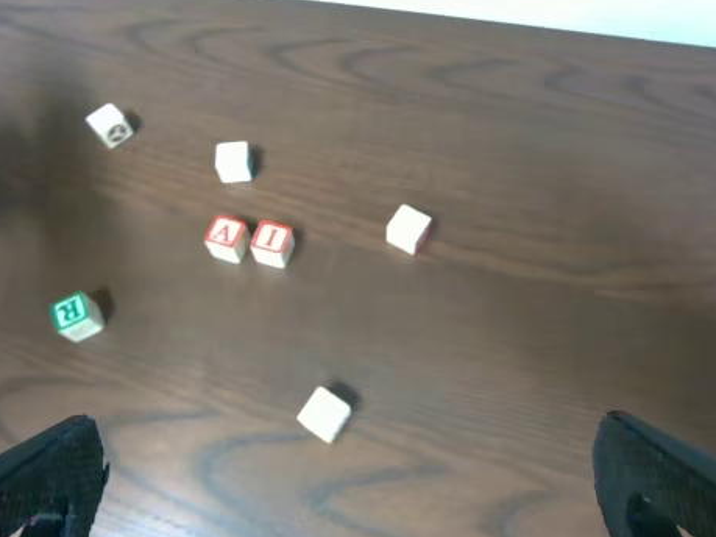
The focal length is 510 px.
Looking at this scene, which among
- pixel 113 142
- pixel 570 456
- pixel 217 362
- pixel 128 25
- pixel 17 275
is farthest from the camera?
pixel 128 25

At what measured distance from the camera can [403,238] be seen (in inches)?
18.52

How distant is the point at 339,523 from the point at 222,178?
0.35 meters

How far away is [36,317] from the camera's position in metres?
0.47

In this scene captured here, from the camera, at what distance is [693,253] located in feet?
1.59

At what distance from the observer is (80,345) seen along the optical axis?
0.46 m

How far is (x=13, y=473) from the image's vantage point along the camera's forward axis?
6.9 cm

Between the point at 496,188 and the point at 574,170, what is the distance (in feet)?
0.28

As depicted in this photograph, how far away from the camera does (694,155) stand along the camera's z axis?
0.54m

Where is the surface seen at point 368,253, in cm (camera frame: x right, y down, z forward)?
(1.0, -1.4, 49.1)

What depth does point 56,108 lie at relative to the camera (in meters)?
0.59

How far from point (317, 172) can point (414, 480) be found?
12.33 inches

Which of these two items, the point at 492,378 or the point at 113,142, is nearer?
the point at 492,378

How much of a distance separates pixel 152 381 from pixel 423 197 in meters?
0.31

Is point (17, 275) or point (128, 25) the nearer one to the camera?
point (17, 275)

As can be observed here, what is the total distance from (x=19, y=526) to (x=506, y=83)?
612 millimetres

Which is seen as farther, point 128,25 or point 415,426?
point 128,25

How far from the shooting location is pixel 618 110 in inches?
22.23

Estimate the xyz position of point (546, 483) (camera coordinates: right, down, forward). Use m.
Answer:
(0.147, 0.168, 0.399)

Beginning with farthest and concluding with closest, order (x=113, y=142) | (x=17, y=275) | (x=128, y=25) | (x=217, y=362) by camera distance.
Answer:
(x=128, y=25) → (x=113, y=142) → (x=17, y=275) → (x=217, y=362)

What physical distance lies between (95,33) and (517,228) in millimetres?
581

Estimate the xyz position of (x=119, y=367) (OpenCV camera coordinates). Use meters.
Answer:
(-0.215, 0.089, 0.445)

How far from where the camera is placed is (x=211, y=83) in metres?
0.60
